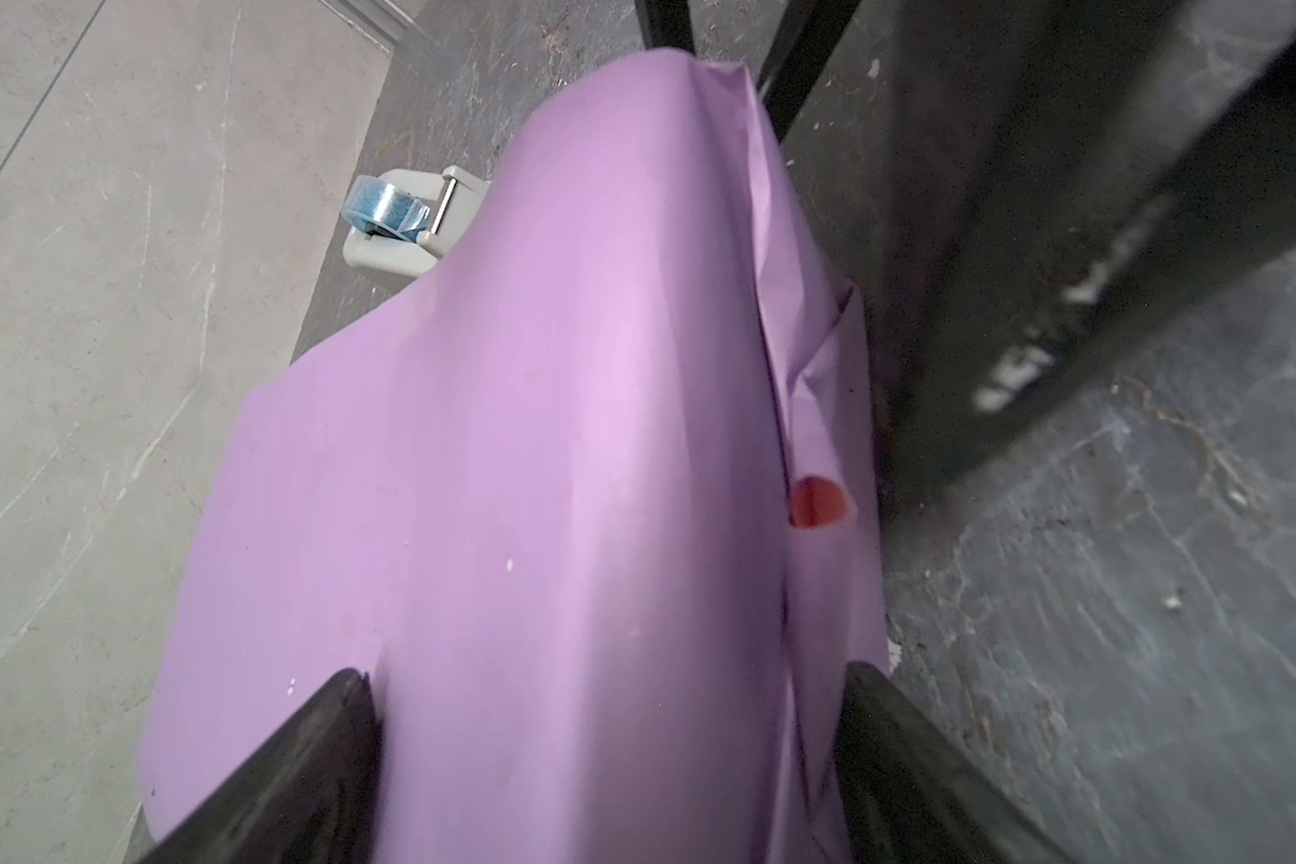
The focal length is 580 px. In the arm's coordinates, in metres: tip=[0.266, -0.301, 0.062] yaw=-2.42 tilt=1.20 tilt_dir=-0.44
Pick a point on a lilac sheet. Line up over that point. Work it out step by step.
Lilac sheet: at (498, 512)
Where the gripper would land: (599, 715)
Gap right in the picture: about 0.013 m, after correcting for the viewing angle (in raw pixels, the point is left of the landing spot)
Gap up in the picture: about 0.021 m
Picture right, in the arm's axes = (cos(yaw), sin(yaw)) = (cos(-2.42), sin(-2.42)) = (-0.751, -0.661)
Picture up, in the arm's axes = (-sin(yaw), cos(yaw)) = (0.661, -0.751)
Move = gap right * picture right + gap up * picture up = 0.013 * (-0.751, -0.661) + 0.021 * (0.661, -0.751) = (0.004, -0.024) m
Goal = tip + move = (0.266, -0.301) + (0.004, -0.024) = (0.270, -0.325) m
Length of the move = sqrt(0.004^2 + (-0.024)^2) = 0.024 m
Lined up before the move (within 0.02 m)? 0.024 >= 0.02, so no
